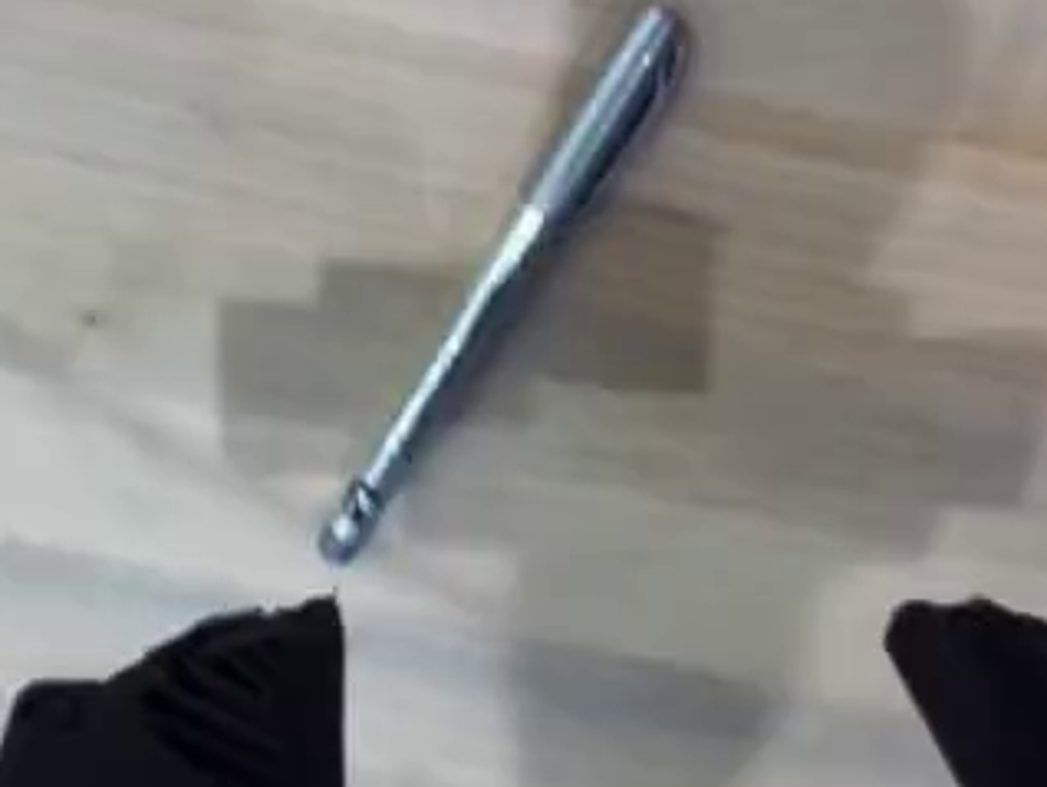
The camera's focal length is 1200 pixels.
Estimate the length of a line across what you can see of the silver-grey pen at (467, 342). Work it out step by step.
Actual size ~ 14.2 cm
Edges: (327, 559), (678, 17)
Size in the image = sqrt((678 - 327)**2 + (559 - 17)**2) = 646 px
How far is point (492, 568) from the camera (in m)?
0.30
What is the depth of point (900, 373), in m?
0.27
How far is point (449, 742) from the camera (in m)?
0.33
